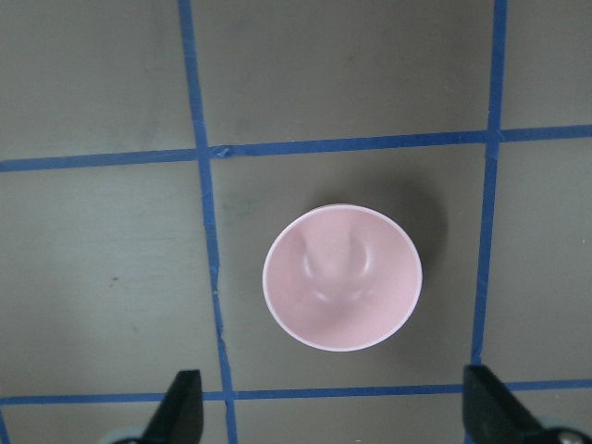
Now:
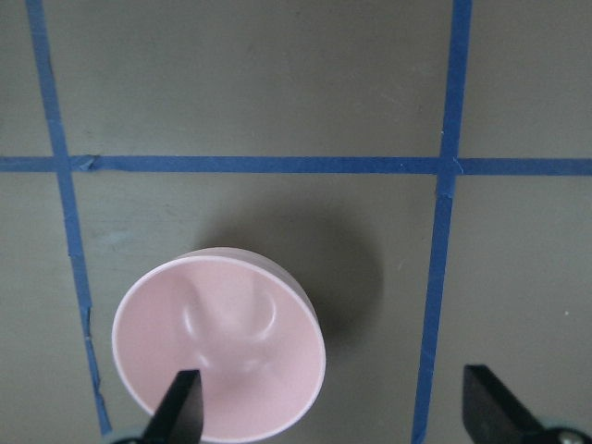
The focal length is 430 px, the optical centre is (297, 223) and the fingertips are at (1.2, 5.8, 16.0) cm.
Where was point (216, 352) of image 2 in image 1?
[328, 288]
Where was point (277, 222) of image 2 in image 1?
[367, 187]
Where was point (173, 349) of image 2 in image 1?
[298, 288]
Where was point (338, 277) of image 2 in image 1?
[413, 225]
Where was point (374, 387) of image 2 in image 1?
[441, 311]
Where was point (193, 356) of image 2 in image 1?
[313, 293]
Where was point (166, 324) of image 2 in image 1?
[292, 269]
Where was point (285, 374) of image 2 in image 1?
[384, 297]
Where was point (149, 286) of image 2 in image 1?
[287, 237]
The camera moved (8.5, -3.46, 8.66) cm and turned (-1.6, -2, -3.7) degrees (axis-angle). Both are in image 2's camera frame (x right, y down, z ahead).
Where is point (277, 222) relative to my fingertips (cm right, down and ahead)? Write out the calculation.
Same point in image 1: (367, 187)
Lens distortion: small
Without the rotation = (367, 187) rotated by (1.6, 2, 3.7) degrees = (385, 180)
Parallax in x = 385 − 277 = 108 px
Pixels from centre = 385 − 297 = 88 px
Depth = (focal length × move right − pixels from centre × move ahead) / parallax = (430 × 8.5 − 88 × 8.66) / 108 = (3655 − 762.08) / 108 = 2892.92 / 108 = 26.8 cm
Right of the camera = (x − centre x) × depth / focal length = (277 − 297) × 26.8 / 430 = -1.2 cm
Down from the camera = (y − centre y) × depth / focal length = (222 − 223) × 26.8 / 430 = -0.1 cm
Offset = (right, down, depth) − fingertips = (-1.2, -0.1, 26.8) − (1.2, 5.8, 16.0) = (-2.4, -5.9, 10.8) cm
Would closing now pinch that exact spot? no
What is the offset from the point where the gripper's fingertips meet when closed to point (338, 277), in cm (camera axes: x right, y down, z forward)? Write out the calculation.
Same point in image 1: (413, 225)
Lens distortion: small
Without the rotation = (413, 225) rotated by (1.6, 2, 3.7) degrees = (429, 221)
Parallax in x = 429 − 338 = 91 px
Pixels from centre = 429 − 297 = 132 px
Depth = (focal length × move right − pixels from centre × move ahead) / parallax = (430 × 8.5 − 132 × 8.66) / 91 = (3655 − 1143.12) / 91 = 2511.88 / 91 = 27.6 cm
Right of the camera = (x − centre x) × depth / focal length = (338 − 297) × 27.6 / 430 = 2.6 cm
Down from the camera = (y − centre y) × depth / focal length = (277 − 223) × 27.6 / 430 = 3.5 cm
Offset = (right, down, depth) − fingertips = (2.6, 3.5, 27.6) − (1.2, 5.8, 16.0) = (1.4, -2.3, 11.6) cm
Would closing now pinch that exact spot? no
